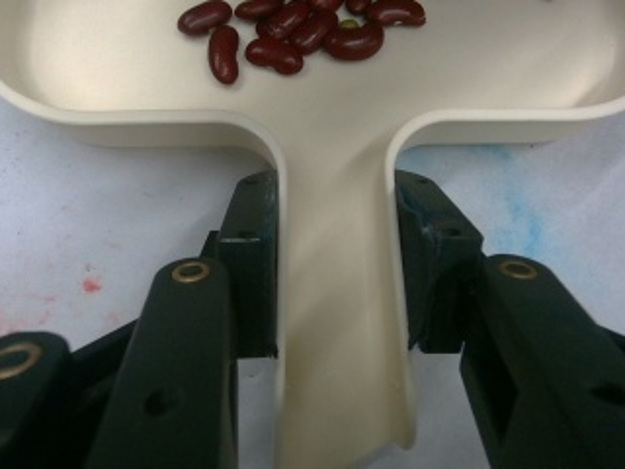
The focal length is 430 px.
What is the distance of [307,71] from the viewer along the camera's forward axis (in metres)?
0.115

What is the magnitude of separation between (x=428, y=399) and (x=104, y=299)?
0.087m

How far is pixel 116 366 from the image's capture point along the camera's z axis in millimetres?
66

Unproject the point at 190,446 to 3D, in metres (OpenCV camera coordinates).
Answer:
(-0.013, 0.022, 0.044)

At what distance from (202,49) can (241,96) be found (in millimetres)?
18

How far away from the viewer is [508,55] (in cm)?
11.5

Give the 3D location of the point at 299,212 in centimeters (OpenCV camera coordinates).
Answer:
(-0.3, -0.5, 10.4)

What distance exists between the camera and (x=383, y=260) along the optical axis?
3.78 inches

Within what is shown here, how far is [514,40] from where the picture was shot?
0.380 ft

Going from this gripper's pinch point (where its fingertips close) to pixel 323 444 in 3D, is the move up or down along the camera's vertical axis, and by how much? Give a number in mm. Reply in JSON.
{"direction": "down", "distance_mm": 51}

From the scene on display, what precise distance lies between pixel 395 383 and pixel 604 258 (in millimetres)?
69

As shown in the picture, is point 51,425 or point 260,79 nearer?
point 51,425

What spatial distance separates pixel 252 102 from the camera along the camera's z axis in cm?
11.2

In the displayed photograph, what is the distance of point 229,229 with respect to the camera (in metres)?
0.076

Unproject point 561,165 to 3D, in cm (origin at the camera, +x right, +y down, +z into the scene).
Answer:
(7.0, -1.9, 11.8)

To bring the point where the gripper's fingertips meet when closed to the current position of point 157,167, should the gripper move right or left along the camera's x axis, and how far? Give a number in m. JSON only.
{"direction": "left", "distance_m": 0.048}

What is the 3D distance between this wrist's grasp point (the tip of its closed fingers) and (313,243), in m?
0.009

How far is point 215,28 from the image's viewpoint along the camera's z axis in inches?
4.73

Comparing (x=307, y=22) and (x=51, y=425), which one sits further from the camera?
(x=307, y=22)

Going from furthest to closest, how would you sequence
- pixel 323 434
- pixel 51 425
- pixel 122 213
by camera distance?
pixel 122 213 > pixel 323 434 > pixel 51 425

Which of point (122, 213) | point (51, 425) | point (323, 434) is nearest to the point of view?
point (51, 425)

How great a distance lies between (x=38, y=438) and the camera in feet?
0.159

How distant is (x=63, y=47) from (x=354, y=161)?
83 mm

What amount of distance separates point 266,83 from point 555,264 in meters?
0.092

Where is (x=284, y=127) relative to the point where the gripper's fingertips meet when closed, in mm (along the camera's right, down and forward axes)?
(-12, -23, 2)

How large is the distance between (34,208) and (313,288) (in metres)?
0.081

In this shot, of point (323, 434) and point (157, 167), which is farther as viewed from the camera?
point (157, 167)
